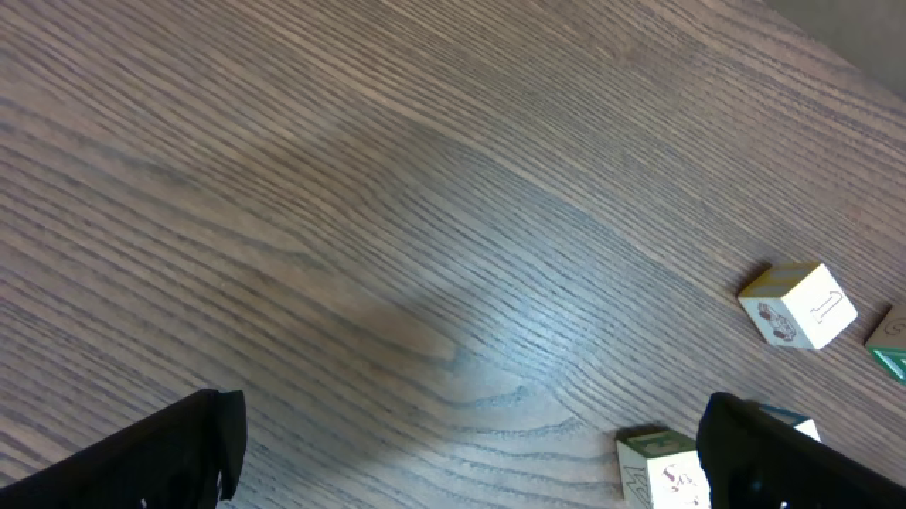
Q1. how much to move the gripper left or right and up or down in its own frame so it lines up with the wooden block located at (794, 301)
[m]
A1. Right: 0.158 m and down: 0.040 m.

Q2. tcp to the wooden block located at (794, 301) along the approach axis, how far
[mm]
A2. 110 mm.

